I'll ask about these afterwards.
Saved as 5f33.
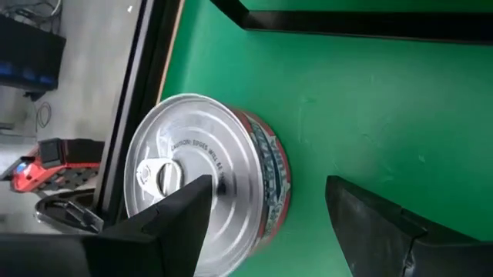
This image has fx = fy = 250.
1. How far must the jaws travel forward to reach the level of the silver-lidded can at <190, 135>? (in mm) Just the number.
14
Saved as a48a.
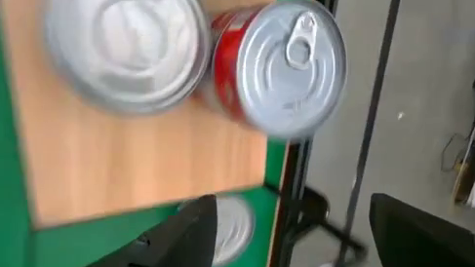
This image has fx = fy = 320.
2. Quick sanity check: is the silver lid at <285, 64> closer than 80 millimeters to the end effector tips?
no
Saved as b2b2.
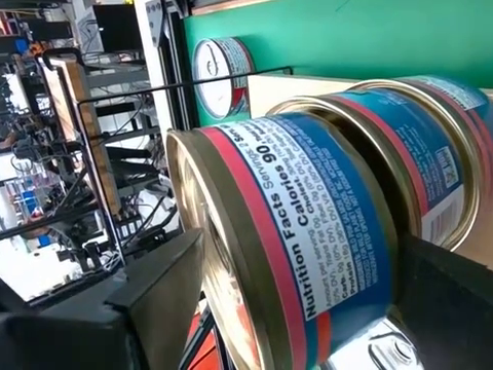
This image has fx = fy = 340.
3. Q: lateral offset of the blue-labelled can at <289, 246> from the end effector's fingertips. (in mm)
left: 5
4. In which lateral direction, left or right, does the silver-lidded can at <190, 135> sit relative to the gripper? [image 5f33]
left
